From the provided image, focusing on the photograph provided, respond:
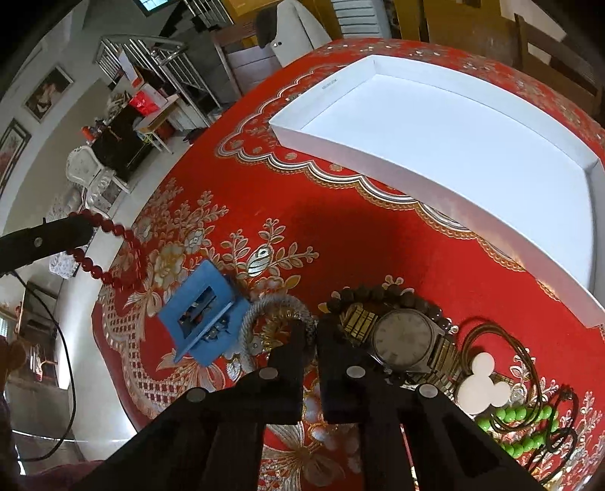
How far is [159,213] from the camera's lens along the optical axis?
0.255 meters

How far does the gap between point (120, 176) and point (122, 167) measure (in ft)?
0.457

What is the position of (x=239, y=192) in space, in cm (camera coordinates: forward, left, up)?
(21.3, 6.4, 7.4)

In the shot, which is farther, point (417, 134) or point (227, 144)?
point (227, 144)

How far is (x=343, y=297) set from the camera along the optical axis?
140 mm

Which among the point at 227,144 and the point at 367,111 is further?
the point at 227,144

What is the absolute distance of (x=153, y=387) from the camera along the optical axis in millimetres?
162

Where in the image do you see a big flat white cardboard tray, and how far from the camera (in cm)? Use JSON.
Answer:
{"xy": [460, 154], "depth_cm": 15.2}

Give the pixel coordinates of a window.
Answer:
[204, 317]

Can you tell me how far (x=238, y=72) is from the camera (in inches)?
27.68

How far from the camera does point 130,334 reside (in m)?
0.195

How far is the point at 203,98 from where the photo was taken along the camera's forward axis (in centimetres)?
161.3

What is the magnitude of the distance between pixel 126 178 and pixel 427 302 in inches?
143.04

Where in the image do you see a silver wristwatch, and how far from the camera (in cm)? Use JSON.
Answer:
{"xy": [407, 338], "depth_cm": 11.1}

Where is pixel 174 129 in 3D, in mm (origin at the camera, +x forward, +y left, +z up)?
(2308, 1709, 1820)

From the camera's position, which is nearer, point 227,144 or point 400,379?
point 400,379

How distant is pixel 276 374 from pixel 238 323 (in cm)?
8.2

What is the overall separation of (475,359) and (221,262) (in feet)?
0.642

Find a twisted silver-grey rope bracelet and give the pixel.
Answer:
(278, 301)

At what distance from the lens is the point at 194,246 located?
205mm

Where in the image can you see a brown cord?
(480,385)

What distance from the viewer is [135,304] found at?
0.682ft
